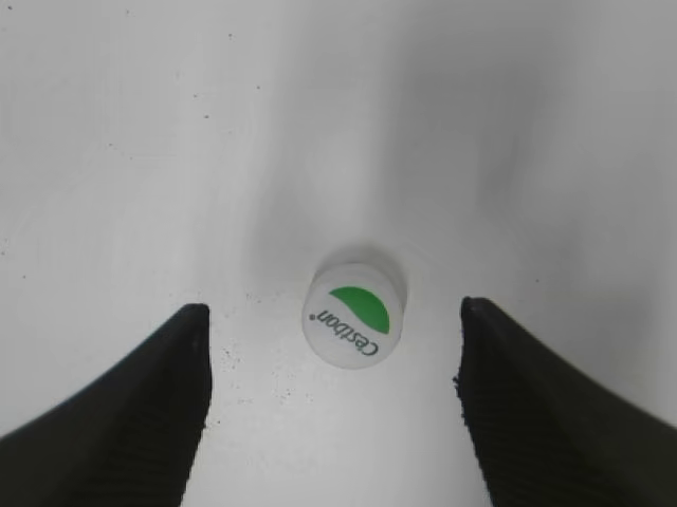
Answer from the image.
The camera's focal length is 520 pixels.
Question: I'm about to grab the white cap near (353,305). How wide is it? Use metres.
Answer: It measures about 0.029 metres.

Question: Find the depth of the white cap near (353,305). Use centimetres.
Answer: 15.0 centimetres or so.

